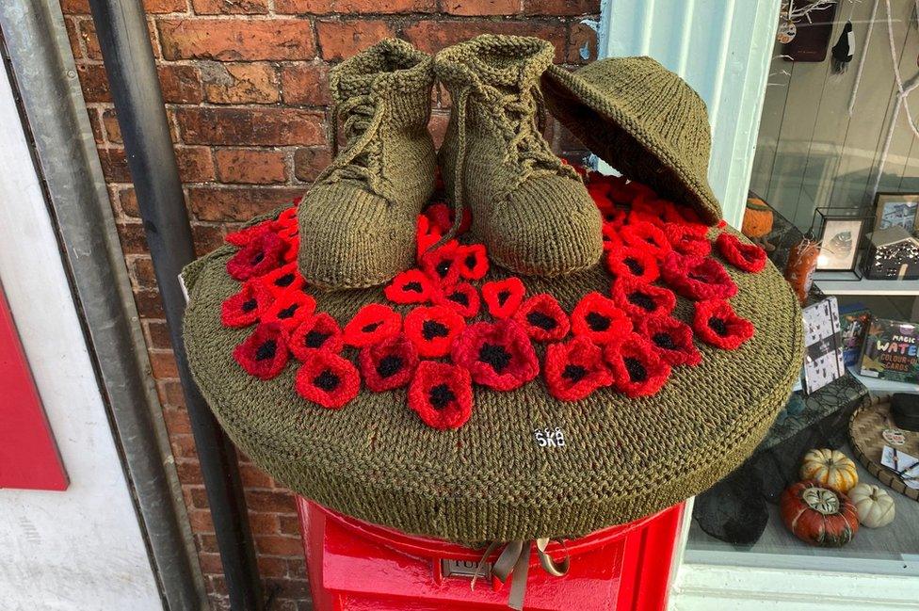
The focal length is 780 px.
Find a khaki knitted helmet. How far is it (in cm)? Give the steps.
Location: (638, 125)
Edges: (550, 67), (719, 206)
Apparent size = √((719 - 550)² + (206 - 67)²) = 219 px
Real size ≈ 20.9 cm
Depth = focal length × real size / apparent size = 780 × 20.9 / 219 = 74.4 cm
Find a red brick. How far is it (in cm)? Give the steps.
Location: (475, 27)
Edges: (404, 33), (564, 33)
Apparent size = 564 - 404 = 160 px
Real size ≈ 21.4 cm
Depth = focal length × real size / apparent size = 780 × 21.4 / 160 = 104.3 cm
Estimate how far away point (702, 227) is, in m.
0.757
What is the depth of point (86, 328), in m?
1.251
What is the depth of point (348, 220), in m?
0.647
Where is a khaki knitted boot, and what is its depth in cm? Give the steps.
Location: (371, 170)
Edges: (345, 287), (401, 40)
Apparent size = √((401 - 345)² + (287 - 40)²) = 253 px
Real size ≈ 22.6 cm
Depth = focal length × real size / apparent size = 780 × 22.6 / 253 = 69.7 cm
